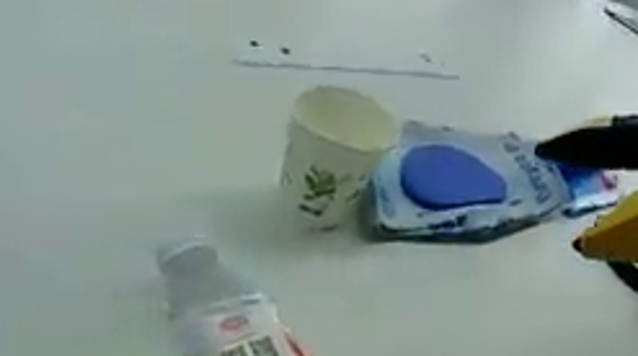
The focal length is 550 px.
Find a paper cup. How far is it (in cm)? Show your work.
Pixel: (339, 114)
Edges: (293, 207), (363, 93)
Size in the image = sqrt((363 - 293)^2 + (207 - 93)^2) = 134 px
True size ≈ 9.3 cm
Distance from the camera = focal length * true size / size in the image = 550 * 9.3 / 134 = 38.2 cm
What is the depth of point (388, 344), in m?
0.322
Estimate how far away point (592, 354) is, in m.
0.363
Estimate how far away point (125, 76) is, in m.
0.448
